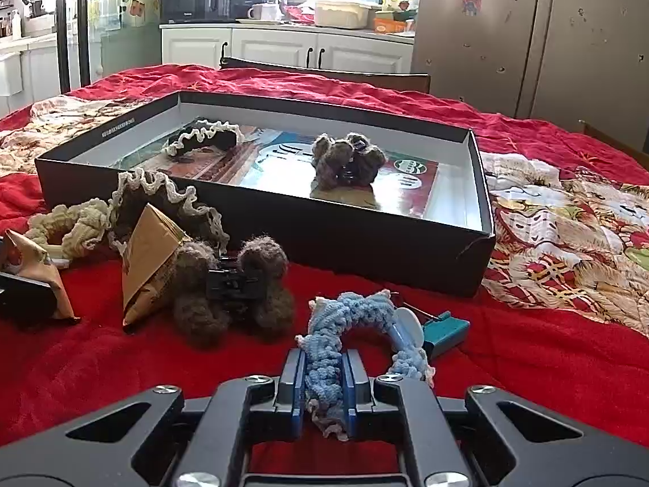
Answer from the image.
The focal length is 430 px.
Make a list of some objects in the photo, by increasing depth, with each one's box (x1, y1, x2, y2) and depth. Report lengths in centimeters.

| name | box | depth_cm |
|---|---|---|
| brown fuzzy hair clip | [172, 236, 295, 347] | 18.1 |
| teal plastic object | [423, 311, 470, 362] | 18.9 |
| black shallow box | [36, 91, 495, 296] | 21.4 |
| beige scrunchie | [25, 198, 109, 261] | 21.8 |
| brown fuzzy hair clip | [312, 133, 386, 190] | 31.7 |
| wooden chair | [221, 57, 430, 94] | 77.3 |

